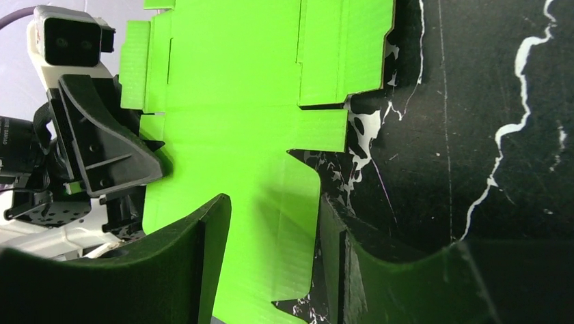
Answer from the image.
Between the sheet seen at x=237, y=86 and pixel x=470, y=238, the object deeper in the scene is the sheet seen at x=237, y=86.
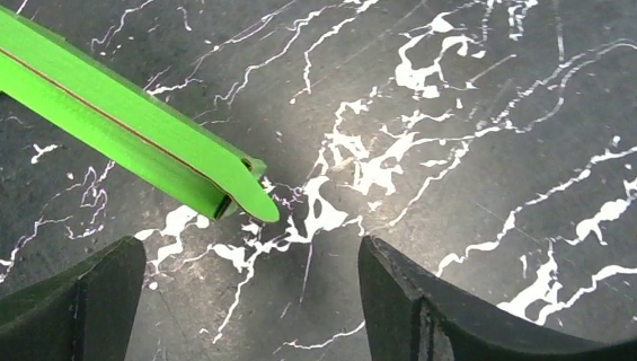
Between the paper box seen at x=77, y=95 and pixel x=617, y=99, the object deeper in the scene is pixel x=617, y=99.
